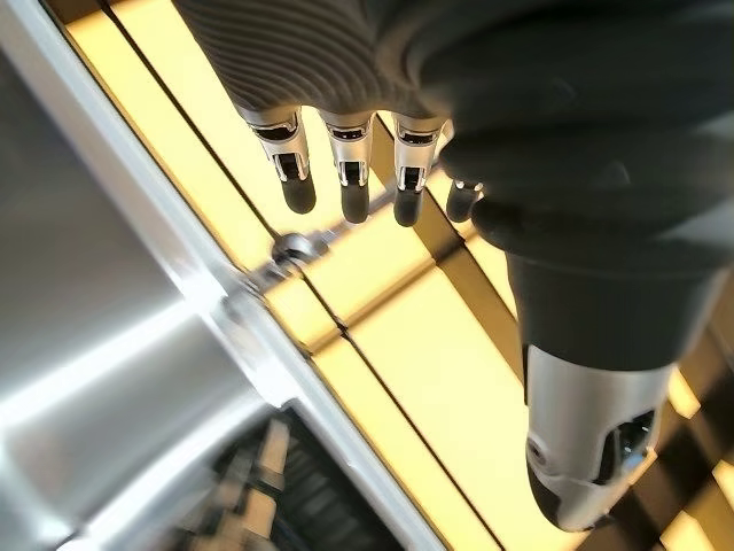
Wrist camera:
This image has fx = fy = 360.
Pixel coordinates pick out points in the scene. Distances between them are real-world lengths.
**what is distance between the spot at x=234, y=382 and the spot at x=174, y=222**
About 0.188 metres.

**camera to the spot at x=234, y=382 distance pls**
About 0.389 metres.

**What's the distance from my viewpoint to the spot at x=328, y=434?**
About 0.403 metres.

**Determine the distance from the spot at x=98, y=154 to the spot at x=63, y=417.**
About 0.269 metres.

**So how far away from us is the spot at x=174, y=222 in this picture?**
About 0.395 metres.

